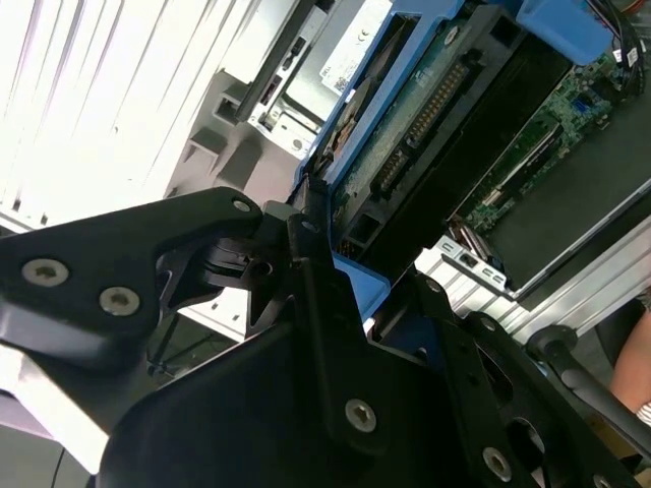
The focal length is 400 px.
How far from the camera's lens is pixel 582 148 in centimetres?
48.2

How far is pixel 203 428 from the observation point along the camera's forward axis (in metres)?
0.06

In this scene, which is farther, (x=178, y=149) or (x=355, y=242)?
(x=178, y=149)

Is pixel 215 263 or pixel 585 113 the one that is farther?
pixel 585 113

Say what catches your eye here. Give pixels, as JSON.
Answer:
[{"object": "motherboard", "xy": [569, 127]}]

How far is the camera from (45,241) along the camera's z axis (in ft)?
0.24

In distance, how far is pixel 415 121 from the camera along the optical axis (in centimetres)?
12.1

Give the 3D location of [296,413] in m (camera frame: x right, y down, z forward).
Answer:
(-0.005, 0.030, 0.070)

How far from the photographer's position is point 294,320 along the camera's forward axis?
0.09 metres

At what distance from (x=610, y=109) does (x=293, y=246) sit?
1.732 ft

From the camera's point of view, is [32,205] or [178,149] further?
[32,205]

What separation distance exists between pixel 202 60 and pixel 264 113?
0.20m

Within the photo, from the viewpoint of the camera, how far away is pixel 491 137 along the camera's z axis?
115mm

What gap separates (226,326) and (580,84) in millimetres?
611

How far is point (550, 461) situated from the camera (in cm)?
9.2

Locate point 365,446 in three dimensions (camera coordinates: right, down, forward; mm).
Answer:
(6, 32, 62)

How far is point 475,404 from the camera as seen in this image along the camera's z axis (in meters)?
0.08

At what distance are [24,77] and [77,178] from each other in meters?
0.13
